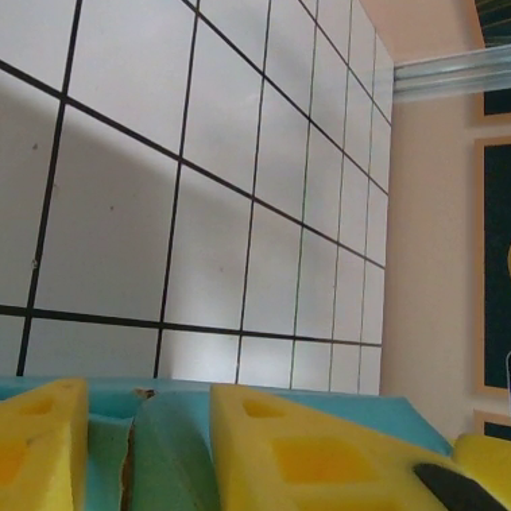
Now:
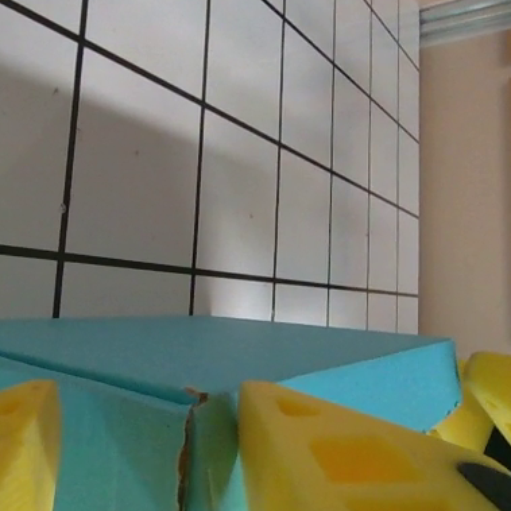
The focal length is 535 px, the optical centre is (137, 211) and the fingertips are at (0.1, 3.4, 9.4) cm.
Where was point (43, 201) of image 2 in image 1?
[15, 257]
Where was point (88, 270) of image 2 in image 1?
[55, 326]
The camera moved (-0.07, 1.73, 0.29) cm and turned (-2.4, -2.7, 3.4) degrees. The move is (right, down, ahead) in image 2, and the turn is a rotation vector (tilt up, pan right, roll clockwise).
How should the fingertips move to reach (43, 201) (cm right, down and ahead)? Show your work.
Match in image 1: (15, 257)
Lens distortion: small
Without the rotation = (15, 257) rotated by (2.4, 2.7, -3.4) degrees = (44, 240)
Parallax in y = 240 - 201 = 39 px
Pixels from centre = 240 - 211 = 29 px
Depth = (focal length · move down - pixels from centre · move ahead) / parallax = (535 · 1.73 - 29 · 0.29) / 39 = (925.55 - 8.41) / 39 = 917.14 / 39 = 23.5 cm
Right of the camera = (x - centre x) · depth / focal length = (43 - 137) · 23.5 / 535 = -4.1 cm
Down from the camera = (y - centre y) · depth / focal length = (201 - 211) · 23.5 / 535 = -0.4 cm
From the fingertips = (right, down, depth) - fingertips = (-4.1, -0.4, 23.5) - (0.1, 3.4, 9.4) = (-4.2, -3.8, 14.1) cm
Between the fingers? no
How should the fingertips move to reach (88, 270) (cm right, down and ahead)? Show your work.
Match in image 1: (55, 326)
Lens distortion: small
Without the rotation = (55, 326) rotated by (2.4, 2.7, -3.4) degrees = (87, 306)
Parallax in y = 306 - 270 = 36 px
Pixels from centre = 306 - 211 = 95 px
Depth = (focal length · move down - pixels from centre · move ahead) / parallax = (535 · 1.73 - 95 · 0.29) / 36 = (925.55 - 27.55) / 36 = 898 / 36 = 24.9 cm
Right of the camera = (x - centre x) · depth / focal length = (88 - 137) · 24.9 / 535 = -2.3 cm
Down from the camera = (y - centre y) · depth / focal length = (270 - 211) · 24.9 / 535 = 2.7 cm
From the fingertips = (right, down, depth) - fingertips = (-2.3, 2.7, 24.9) - (0.1, 3.4, 9.4) = (-2.4, -0.7, 15.5) cm
Between the fingers? no
